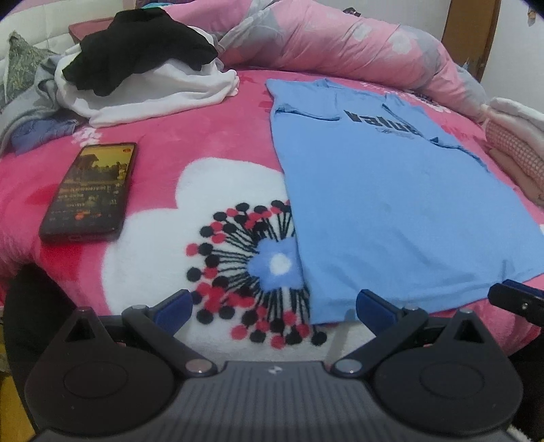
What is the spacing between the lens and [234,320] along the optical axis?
158mm

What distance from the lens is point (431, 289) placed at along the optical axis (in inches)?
6.83

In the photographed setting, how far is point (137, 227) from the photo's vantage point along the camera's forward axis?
175 mm

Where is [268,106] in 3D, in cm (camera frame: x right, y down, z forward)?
(-0.9, -21.9, 40.2)

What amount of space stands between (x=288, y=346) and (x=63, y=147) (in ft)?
1.211

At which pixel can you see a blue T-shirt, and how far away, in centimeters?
(381, 204), 23.2 centimeters

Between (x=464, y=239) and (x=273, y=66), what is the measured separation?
65.9 cm

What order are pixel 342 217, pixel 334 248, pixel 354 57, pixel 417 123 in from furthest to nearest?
pixel 354 57 → pixel 417 123 → pixel 342 217 → pixel 334 248

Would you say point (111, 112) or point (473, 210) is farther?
point (111, 112)

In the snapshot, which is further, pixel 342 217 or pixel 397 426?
pixel 342 217

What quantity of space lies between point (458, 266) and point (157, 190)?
0.280 meters

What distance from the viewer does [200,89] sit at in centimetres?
37.0

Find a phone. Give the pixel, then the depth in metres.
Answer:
(90,194), 0.180 metres

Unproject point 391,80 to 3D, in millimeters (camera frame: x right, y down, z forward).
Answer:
(405, -523, 686)

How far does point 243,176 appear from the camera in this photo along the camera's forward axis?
237 mm

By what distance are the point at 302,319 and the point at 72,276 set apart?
170 millimetres

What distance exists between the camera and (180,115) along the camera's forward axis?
13.03 inches

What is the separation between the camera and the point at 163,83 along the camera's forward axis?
0.338 metres

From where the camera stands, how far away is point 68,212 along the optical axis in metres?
0.157
